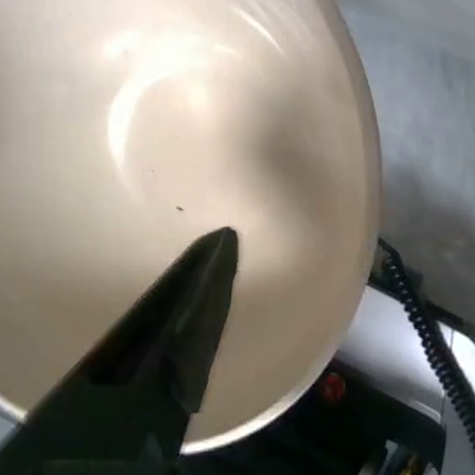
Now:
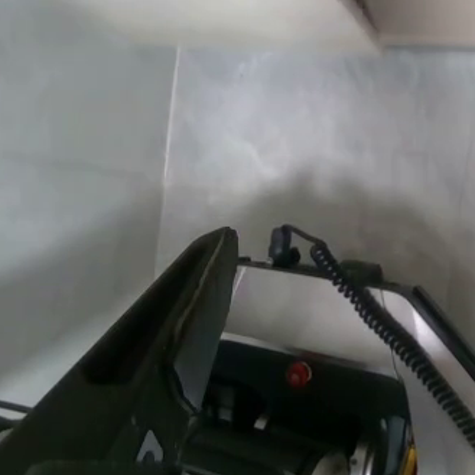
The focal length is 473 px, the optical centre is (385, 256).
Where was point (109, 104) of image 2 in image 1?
hidden
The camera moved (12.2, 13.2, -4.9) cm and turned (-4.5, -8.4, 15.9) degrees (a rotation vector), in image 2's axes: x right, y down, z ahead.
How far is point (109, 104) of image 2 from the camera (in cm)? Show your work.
Same point in image 1: hidden, so can't triangulate
Estimated depth ≈ 71.3 cm
